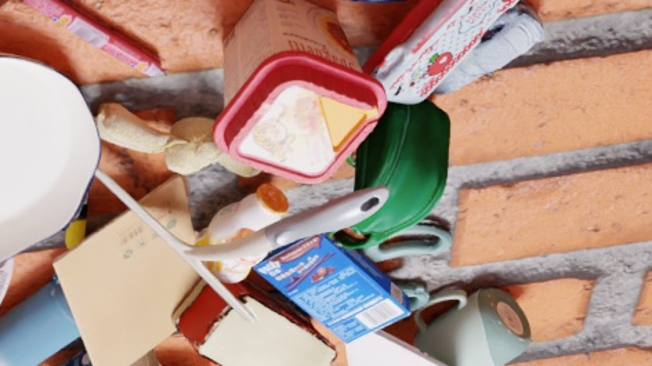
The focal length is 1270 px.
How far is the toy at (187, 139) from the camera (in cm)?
111.0
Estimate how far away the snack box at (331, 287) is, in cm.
129.8
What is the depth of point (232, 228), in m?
1.178
